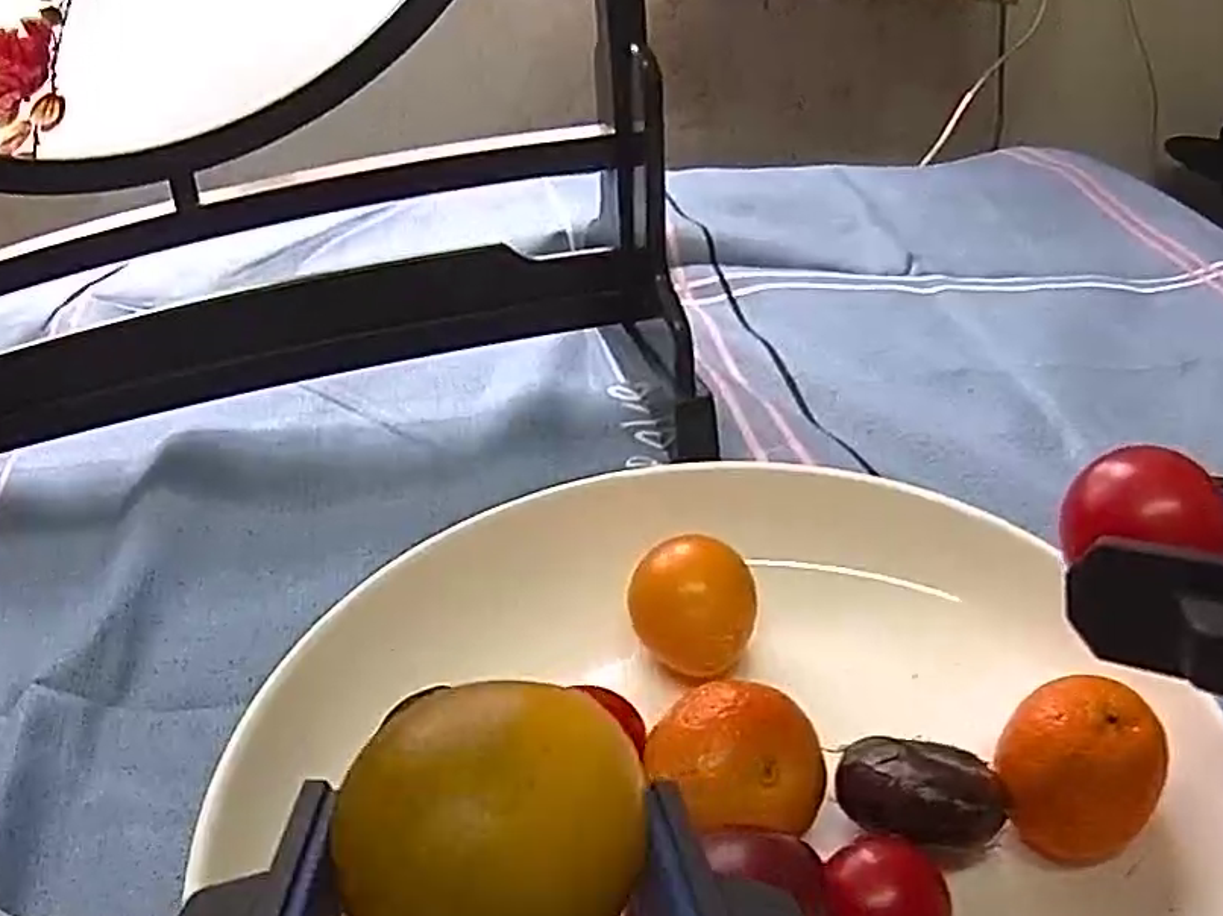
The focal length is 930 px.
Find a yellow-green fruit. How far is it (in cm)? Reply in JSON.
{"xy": [486, 824], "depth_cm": 9.9}
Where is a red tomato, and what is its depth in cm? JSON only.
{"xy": [1161, 495], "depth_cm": 10.9}
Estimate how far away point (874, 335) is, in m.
0.396
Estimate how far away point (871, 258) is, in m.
0.458
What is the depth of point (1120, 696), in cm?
18.3
